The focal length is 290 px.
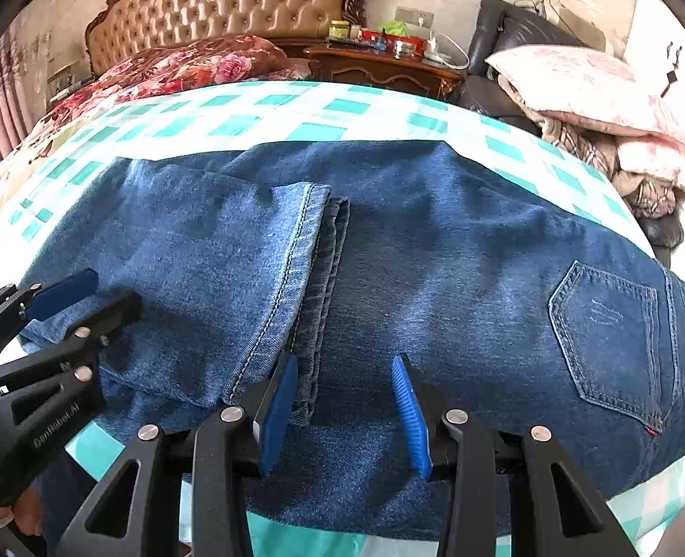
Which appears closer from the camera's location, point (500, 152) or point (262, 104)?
point (500, 152)

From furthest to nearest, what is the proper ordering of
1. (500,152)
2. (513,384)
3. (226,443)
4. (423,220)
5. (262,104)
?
(262,104) → (500,152) → (423,220) → (513,384) → (226,443)

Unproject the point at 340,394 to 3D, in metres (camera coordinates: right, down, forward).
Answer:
(-0.001, 0.051, 0.121)

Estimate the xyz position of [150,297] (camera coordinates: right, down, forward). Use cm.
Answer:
(-11.0, 0.9, 13.8)

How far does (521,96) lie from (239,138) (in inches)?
26.35

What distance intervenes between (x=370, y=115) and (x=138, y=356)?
0.354m

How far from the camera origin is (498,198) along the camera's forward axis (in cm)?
20.5

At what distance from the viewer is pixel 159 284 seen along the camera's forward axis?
0.475 ft

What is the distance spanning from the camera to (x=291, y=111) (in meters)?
0.329

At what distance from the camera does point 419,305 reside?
0.496 feet

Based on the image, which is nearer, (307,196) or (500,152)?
(307,196)

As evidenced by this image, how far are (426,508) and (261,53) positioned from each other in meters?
1.244

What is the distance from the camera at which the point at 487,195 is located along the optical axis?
0.205 m

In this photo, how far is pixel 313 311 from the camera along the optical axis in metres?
0.141

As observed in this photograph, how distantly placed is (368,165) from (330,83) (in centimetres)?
33.2

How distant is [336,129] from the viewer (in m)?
0.292

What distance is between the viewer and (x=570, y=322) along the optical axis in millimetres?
141

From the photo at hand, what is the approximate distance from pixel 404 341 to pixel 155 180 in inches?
8.58

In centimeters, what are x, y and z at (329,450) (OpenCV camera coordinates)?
(-0.6, 7.2, 10.5)

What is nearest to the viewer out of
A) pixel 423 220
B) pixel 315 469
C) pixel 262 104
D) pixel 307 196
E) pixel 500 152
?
pixel 315 469

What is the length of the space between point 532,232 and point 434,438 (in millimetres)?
183

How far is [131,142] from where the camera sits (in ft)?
1.015

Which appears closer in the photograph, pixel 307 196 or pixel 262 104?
pixel 307 196
